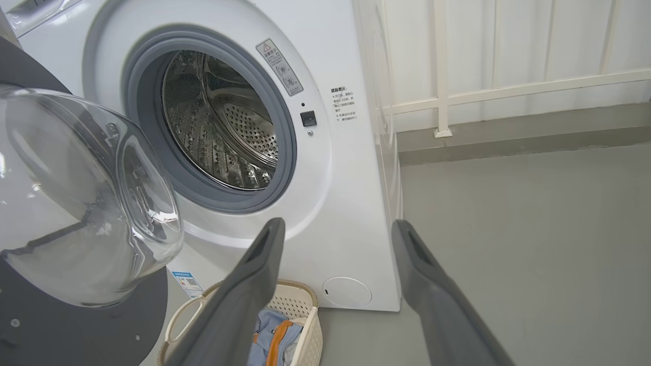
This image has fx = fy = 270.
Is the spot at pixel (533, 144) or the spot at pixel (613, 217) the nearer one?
The spot at pixel (613, 217).
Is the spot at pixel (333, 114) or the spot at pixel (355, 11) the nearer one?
The spot at pixel (355, 11).
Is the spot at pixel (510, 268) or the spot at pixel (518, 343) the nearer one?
The spot at pixel (518, 343).
